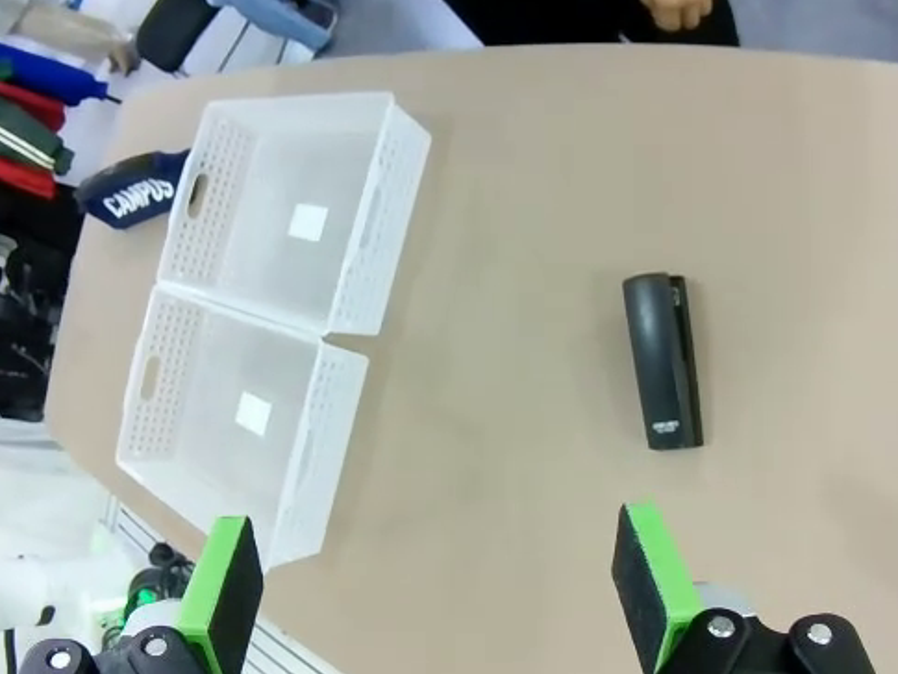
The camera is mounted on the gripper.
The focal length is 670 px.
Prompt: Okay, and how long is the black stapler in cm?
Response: 11.3 centimetres

